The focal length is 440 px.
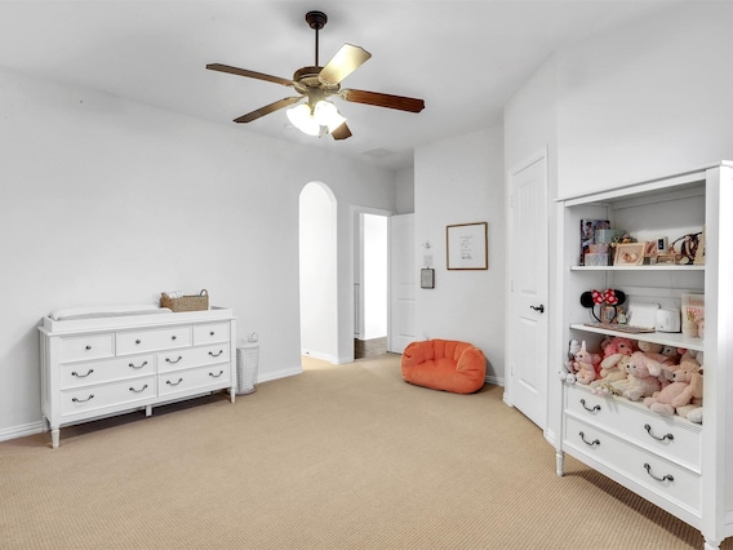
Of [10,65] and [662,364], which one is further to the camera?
[10,65]

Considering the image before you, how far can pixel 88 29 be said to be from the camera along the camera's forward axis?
8.60 ft

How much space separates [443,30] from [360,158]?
9.47 ft

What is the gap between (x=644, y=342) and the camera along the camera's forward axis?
7.22 feet

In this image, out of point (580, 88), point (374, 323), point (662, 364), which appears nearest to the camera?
point (662, 364)

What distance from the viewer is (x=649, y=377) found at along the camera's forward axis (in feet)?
6.73

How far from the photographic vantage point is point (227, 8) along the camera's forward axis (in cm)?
240

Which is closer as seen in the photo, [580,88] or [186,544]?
[186,544]

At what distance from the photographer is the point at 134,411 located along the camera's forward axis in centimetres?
367

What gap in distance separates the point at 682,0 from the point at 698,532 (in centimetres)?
262

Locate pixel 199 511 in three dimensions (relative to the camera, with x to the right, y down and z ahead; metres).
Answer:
(-0.81, 1.15, 2.15)

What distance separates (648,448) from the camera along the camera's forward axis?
6.31 feet

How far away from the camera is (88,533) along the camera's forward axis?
6.48 feet

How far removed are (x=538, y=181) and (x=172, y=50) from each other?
8.60 feet

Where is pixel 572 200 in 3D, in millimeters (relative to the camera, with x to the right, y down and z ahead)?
(1099, -396, 2336)

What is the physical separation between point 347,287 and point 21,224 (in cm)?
322

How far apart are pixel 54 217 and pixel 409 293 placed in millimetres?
3972

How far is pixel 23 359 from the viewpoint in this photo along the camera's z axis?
3.18 metres

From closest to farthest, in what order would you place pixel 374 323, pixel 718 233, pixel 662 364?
1. pixel 718 233
2. pixel 662 364
3. pixel 374 323

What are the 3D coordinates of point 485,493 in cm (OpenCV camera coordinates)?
(62, 113, 228)

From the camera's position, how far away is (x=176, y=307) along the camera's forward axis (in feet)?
11.9

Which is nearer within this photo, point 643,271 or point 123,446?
point 643,271

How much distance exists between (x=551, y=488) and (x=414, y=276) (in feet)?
10.6
